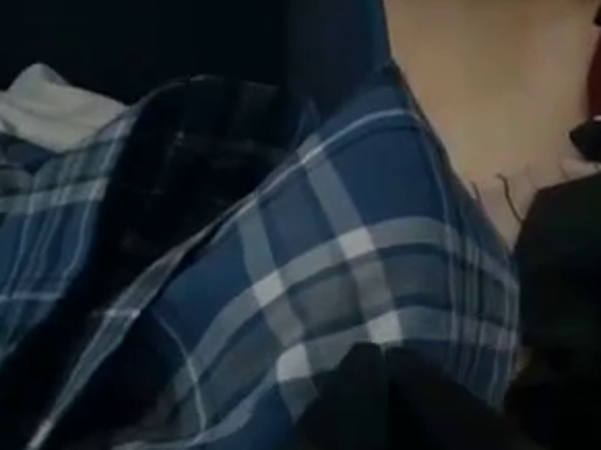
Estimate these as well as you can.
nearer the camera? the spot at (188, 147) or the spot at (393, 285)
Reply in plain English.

The spot at (393, 285) is nearer.

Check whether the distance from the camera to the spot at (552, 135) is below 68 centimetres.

Yes

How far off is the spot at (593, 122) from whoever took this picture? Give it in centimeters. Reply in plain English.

Maybe 40.5 centimetres.

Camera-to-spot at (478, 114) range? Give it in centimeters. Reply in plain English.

Close to 44.8 centimetres.

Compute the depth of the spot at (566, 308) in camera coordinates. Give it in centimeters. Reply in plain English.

Maybe 34.2 centimetres.

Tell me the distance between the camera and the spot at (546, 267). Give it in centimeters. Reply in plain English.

35.2 centimetres or so.

